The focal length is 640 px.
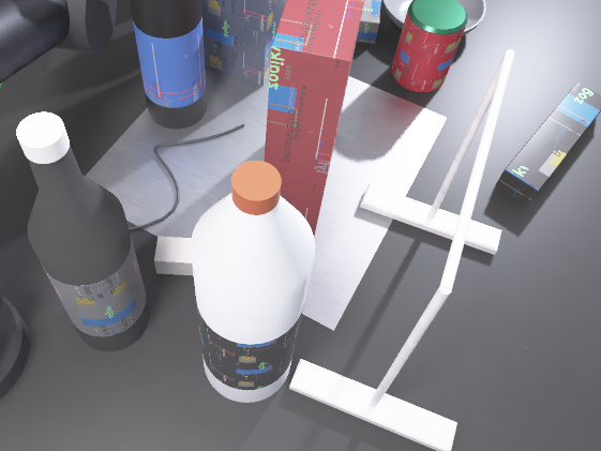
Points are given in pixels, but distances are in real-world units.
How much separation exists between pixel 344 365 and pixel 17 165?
1.466 feet

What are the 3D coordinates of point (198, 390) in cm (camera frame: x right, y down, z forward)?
(-10.0, 16.1, 62.6)

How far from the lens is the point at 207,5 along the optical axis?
76.6 cm

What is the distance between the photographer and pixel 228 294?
42.5cm

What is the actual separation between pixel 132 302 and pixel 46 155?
0.21m

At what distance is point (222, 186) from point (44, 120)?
35.6 cm

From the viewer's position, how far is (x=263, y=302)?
1.408 feet

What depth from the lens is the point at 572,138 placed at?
2.602 ft

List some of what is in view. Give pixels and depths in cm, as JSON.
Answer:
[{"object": "block", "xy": [174, 256], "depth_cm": 66.7}]

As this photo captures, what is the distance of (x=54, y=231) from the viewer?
46.2cm

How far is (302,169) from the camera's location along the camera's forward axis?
22.24 inches

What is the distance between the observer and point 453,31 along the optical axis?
2.530ft

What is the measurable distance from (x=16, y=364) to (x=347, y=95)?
1.691 feet

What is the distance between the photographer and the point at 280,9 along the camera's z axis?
78.0cm

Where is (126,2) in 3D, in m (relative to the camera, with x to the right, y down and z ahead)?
(-0.254, -0.326, 0.908)
